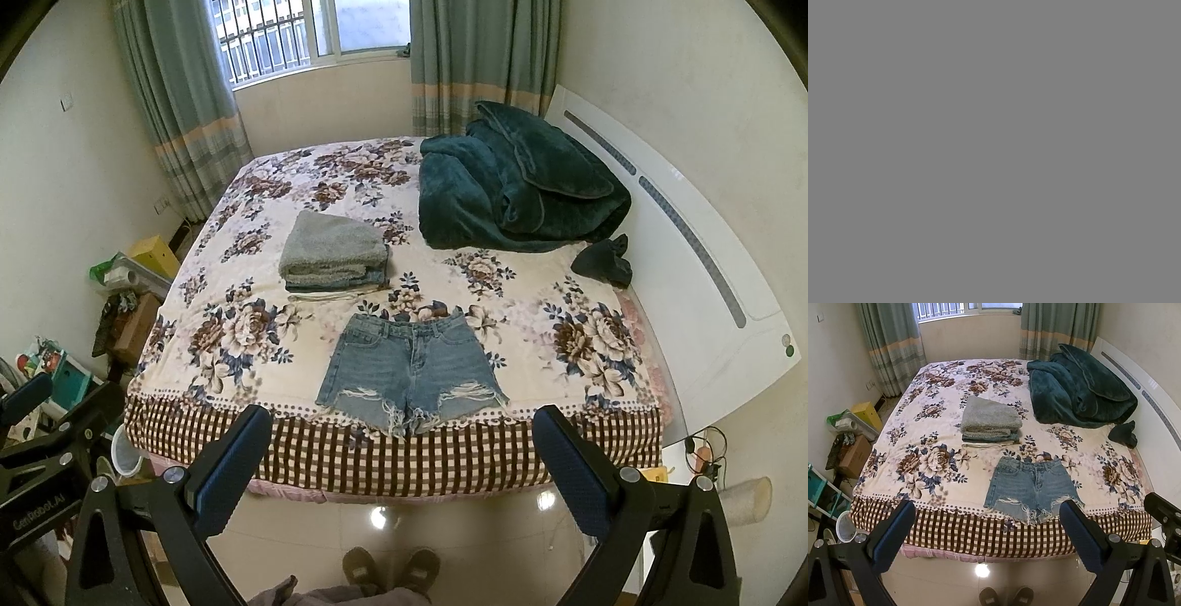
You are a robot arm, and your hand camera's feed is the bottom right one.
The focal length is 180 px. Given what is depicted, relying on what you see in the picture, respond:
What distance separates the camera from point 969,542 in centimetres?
69.2

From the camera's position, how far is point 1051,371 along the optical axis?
1205 mm

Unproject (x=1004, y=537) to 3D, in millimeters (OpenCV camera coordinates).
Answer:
(46, 370, 709)

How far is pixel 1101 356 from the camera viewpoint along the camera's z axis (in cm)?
139.8

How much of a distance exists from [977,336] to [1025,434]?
146.7cm

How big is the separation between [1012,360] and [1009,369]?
213mm

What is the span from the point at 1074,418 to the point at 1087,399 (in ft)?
0.562

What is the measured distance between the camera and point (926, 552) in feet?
2.275

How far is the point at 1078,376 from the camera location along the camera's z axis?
1.085 meters

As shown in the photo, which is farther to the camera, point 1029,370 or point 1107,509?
point 1029,370

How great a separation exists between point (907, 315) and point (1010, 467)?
82.36 inches

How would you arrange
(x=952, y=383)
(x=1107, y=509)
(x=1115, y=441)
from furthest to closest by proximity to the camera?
1. (x=952, y=383)
2. (x=1115, y=441)
3. (x=1107, y=509)

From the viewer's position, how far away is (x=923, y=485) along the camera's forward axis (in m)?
0.855

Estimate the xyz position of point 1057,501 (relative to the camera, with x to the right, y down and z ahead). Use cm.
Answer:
(31.7, 23.7, 81.1)

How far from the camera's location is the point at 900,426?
1.160 meters

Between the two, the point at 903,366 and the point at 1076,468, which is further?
the point at 903,366

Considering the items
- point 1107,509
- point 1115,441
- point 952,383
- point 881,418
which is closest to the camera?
point 1107,509

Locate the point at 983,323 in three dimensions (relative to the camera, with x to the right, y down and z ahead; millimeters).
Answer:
(-100, -1498, 1584)

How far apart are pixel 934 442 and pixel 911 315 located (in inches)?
67.04

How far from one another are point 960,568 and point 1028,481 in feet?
2.627

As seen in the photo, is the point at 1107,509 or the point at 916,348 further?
the point at 916,348

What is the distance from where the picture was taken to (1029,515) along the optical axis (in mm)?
769

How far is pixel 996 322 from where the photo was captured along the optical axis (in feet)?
5.125
